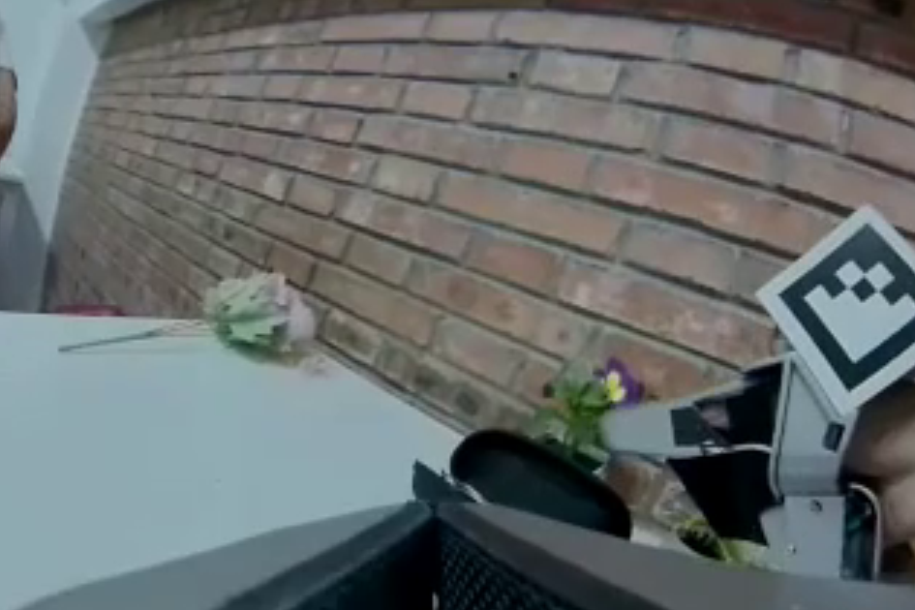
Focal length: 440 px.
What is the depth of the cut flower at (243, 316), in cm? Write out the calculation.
Physical span ~ 13.9 cm
Endpoints: (204, 316), (312, 316)
Apparent span = 312 - 204 = 108 px
Depth = focal length * physical span / apparent span = 440 * 13.9 / 108 = 56.6 cm
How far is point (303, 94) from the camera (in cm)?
73.0
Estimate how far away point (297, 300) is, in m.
0.56
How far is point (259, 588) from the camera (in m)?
0.07
